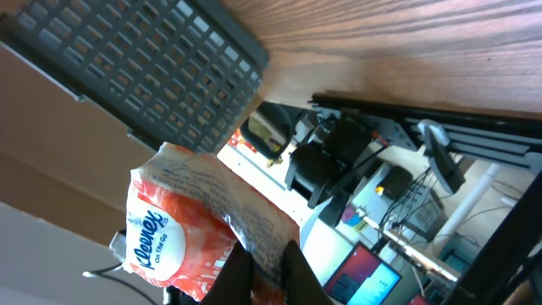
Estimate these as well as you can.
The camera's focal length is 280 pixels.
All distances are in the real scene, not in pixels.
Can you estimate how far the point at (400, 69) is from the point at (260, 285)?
0.297 m
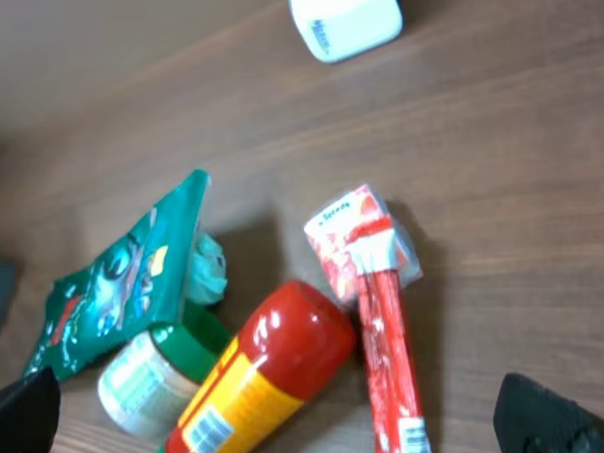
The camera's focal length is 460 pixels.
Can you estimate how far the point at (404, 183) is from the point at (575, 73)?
0.128 m
